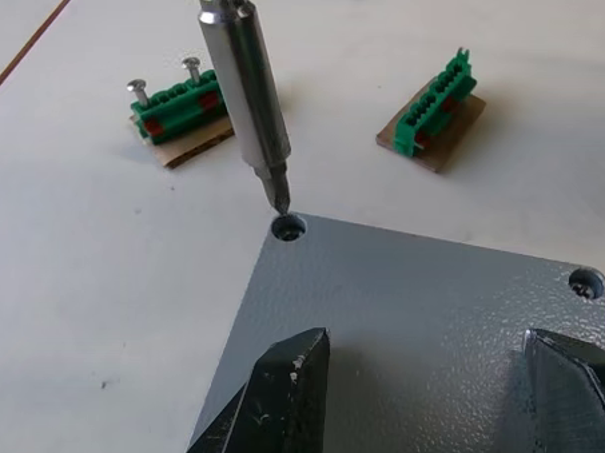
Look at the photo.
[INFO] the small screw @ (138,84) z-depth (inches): 7
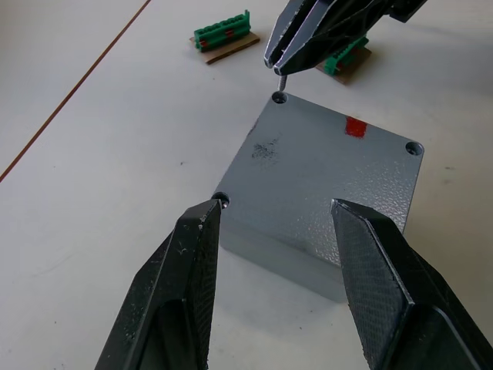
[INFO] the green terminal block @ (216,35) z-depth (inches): 9
